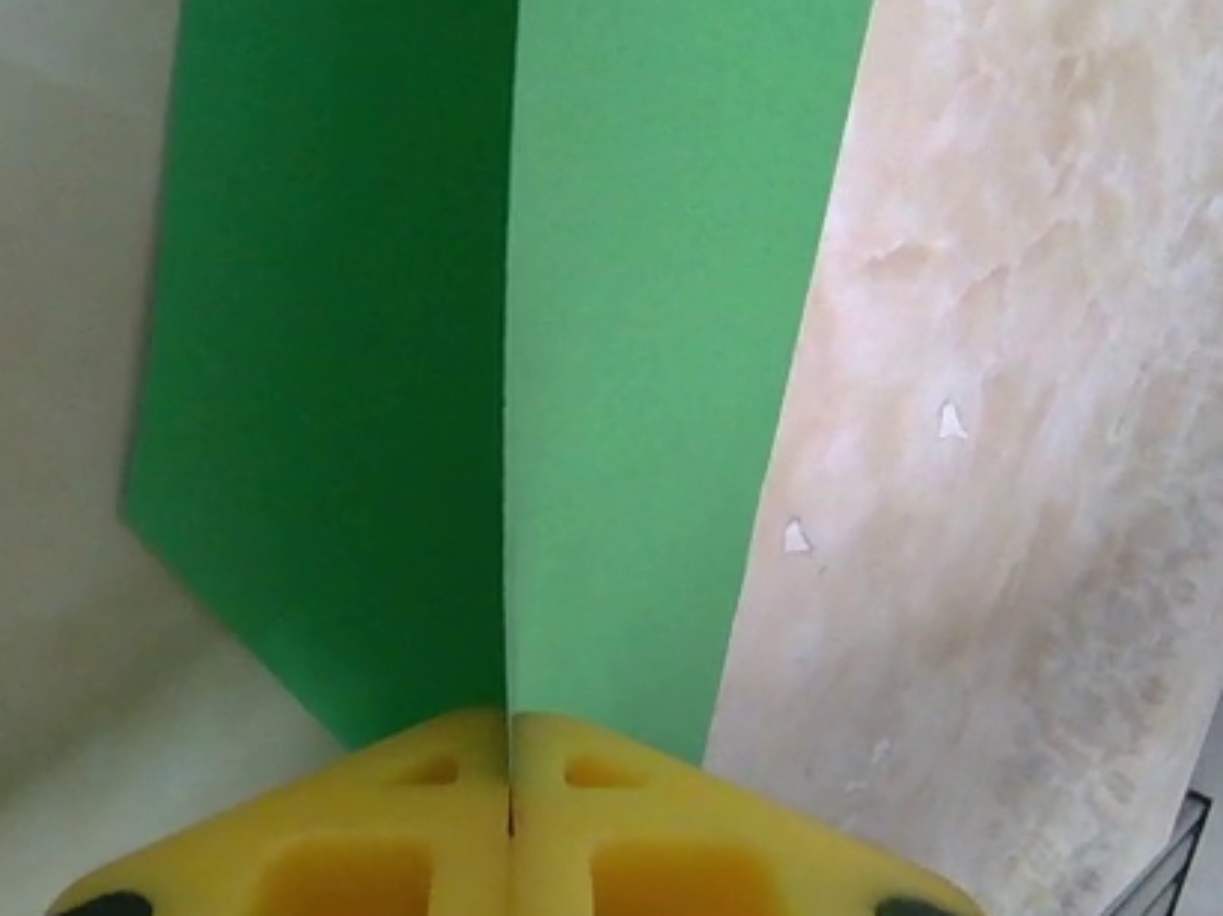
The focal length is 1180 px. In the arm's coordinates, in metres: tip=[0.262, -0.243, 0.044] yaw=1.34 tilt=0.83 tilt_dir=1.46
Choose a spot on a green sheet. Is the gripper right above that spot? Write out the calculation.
Green sheet: at (358, 373)
Spot straight below the gripper: (281, 624)
Offset right in the image ≈ -0.002 m
Offset up in the image ≈ 0.032 m
Image right, in the arm's axes = (cos(yaw), sin(yaw)) = (cos(1.34), sin(1.34)) = (0.229, 0.973)
Image up, in the arm's axes = (-sin(yaw), cos(yaw)) = (-0.973, 0.229)
Move = offset right × image right + offset up × image up = -0.002 × (0.229, 0.973) + 0.032 × (-0.973, 0.229) = (-0.032, 0.005) m
Goal = tip + move = (0.262, -0.243) + (-0.032, 0.005) = (0.230, -0.238) m
Length of the move = √((-0.032)² + 0.005²) = 0.032 m
Lined up (within 0.02 m)? 0.032 ≥ 0.02, so no
